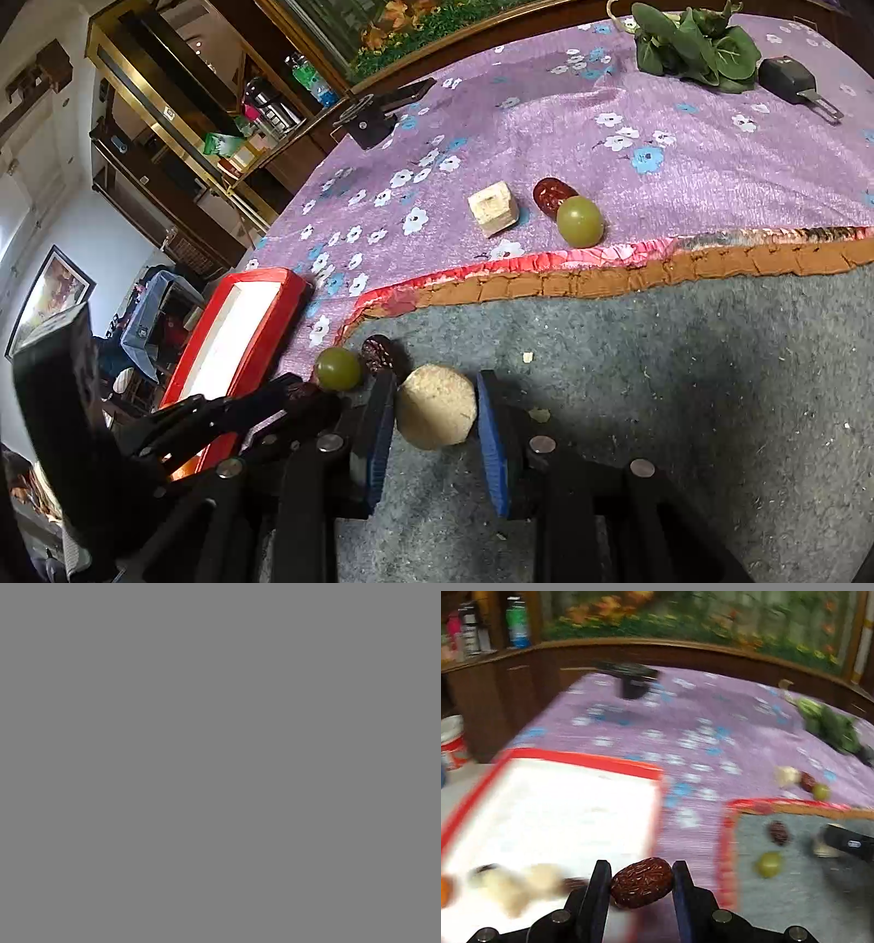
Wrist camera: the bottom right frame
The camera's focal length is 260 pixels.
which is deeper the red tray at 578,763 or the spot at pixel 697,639 The spot at pixel 697,639, it's more distant.
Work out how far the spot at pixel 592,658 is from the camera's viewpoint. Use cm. 121.5 centimetres from the camera.
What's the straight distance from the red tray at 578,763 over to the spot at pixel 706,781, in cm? Best guess: 15.6 centimetres.
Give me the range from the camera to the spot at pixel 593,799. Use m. About 0.269 metres from the camera.
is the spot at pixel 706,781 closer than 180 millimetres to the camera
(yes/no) no
